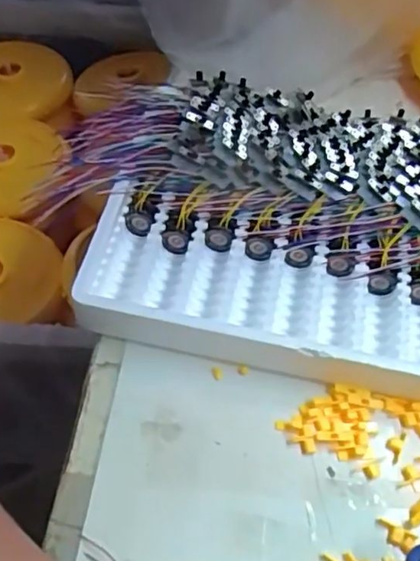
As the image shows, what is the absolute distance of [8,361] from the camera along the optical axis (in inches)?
24.85

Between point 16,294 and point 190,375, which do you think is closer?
point 190,375

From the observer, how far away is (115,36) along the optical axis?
101.1 centimetres

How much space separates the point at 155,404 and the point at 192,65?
0.373m

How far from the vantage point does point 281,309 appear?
0.456 meters

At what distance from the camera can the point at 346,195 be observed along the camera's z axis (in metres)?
0.496

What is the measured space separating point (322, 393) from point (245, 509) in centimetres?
9.8

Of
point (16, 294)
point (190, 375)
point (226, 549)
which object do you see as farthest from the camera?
point (16, 294)

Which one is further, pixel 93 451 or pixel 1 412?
pixel 1 412

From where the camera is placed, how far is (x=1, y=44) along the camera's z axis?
1.004 metres

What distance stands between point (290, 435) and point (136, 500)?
112 mm

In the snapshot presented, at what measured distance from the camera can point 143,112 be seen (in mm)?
535

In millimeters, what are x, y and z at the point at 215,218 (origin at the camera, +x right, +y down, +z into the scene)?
(4, -49, 480)

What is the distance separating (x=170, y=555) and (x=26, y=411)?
0.388 meters

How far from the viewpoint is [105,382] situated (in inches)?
16.86

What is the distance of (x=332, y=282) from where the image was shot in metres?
0.480

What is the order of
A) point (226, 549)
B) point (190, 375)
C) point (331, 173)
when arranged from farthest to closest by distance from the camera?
1. point (331, 173)
2. point (190, 375)
3. point (226, 549)

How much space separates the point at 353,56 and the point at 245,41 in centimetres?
11.4

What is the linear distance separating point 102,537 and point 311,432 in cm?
15.3

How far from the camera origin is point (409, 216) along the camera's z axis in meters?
0.487

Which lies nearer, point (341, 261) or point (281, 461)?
point (281, 461)

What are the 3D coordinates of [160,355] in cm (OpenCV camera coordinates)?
(-3.7, 5.6, 44.2)

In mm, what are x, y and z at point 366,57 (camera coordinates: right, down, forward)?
(159, -227, 619)
